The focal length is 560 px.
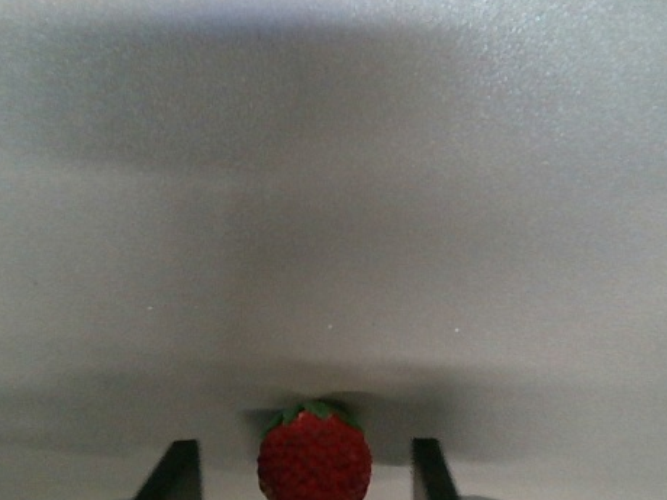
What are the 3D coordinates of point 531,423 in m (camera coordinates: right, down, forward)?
(0.058, 0.051, 0.161)

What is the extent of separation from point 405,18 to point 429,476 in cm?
10.7

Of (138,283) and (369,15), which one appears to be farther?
(138,283)

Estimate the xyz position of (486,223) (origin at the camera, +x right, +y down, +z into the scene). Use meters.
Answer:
(0.039, -0.007, 0.143)

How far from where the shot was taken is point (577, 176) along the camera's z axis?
13.7 centimetres

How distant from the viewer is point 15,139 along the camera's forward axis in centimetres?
14.3

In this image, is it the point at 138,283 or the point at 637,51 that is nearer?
the point at 637,51

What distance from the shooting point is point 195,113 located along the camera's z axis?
138mm

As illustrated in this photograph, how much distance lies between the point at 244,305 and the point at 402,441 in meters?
0.06

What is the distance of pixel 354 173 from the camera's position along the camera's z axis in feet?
0.46

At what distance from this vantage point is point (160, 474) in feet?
0.44

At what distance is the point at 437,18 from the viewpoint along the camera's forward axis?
0.13 m

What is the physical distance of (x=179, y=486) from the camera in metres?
0.14

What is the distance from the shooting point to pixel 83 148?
5.63 inches

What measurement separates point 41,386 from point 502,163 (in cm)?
14.6

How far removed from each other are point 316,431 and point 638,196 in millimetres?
102

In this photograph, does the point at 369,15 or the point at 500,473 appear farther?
the point at 500,473

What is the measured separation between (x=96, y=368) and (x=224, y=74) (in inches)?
3.65

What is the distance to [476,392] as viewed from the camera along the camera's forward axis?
159mm

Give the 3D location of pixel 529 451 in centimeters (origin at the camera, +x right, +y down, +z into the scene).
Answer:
(5.9, 6.0, 16.4)

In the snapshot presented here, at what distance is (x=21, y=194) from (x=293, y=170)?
7.3 cm
